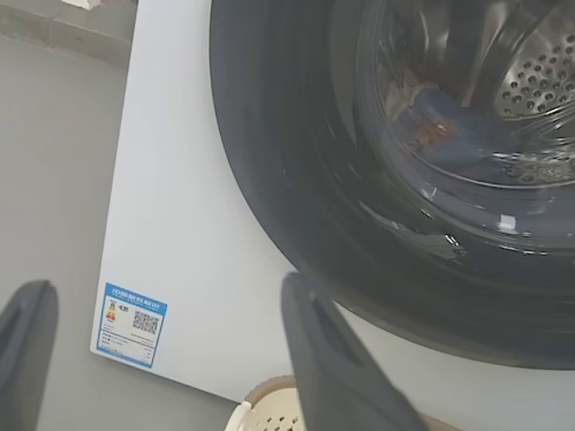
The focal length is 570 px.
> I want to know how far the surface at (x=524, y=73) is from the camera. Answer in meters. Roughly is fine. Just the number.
0.42
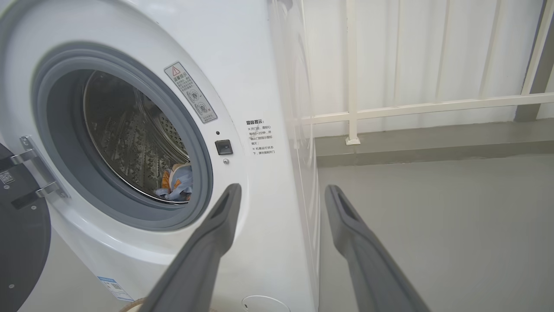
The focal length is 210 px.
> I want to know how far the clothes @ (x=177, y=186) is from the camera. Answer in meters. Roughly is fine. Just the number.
0.49
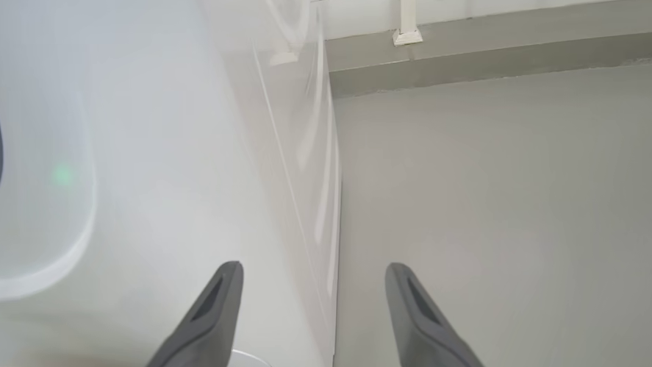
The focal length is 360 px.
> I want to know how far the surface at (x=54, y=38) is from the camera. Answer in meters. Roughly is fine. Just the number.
0.15
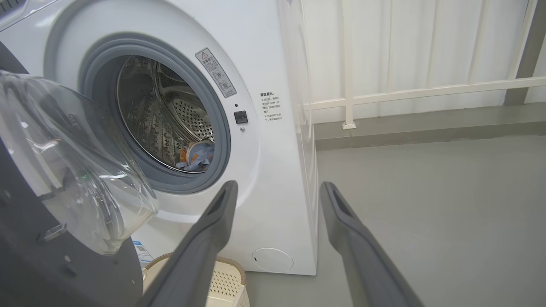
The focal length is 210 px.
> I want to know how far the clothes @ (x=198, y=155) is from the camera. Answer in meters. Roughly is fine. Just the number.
0.56
